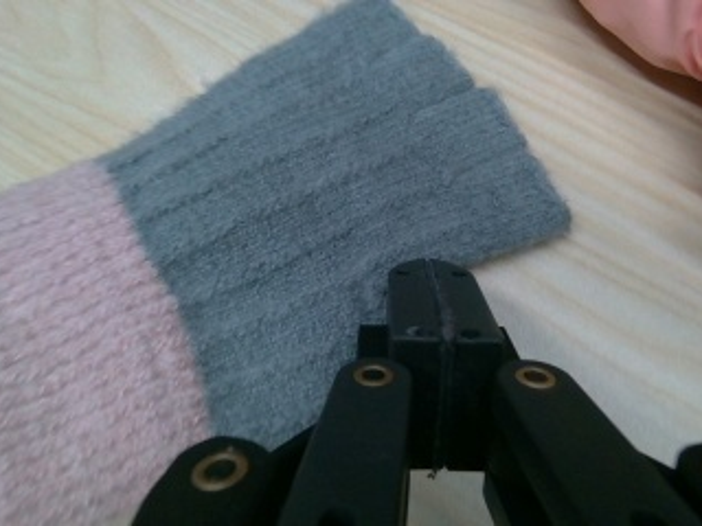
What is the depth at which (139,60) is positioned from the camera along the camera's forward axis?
6.06 inches

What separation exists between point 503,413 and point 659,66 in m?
0.125

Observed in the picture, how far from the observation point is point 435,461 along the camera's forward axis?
3.01 inches

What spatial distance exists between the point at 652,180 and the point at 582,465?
110mm

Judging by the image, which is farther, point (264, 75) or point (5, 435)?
point (264, 75)

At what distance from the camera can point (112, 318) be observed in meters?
0.100

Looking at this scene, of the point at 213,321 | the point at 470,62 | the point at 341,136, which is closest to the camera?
the point at 213,321

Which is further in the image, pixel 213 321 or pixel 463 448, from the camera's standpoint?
pixel 213 321

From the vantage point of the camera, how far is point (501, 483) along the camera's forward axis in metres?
0.068

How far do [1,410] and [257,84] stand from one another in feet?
0.350

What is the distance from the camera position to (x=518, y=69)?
0.147m

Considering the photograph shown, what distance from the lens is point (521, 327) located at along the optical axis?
0.383 feet

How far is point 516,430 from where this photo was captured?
60 millimetres

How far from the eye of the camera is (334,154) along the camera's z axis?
0.122 m

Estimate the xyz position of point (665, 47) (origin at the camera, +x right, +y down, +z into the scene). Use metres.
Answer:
(0.087, -0.060, 0.126)

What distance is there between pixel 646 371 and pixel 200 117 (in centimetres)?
14.0

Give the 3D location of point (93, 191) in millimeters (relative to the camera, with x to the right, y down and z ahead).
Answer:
(-72, -20, 137)
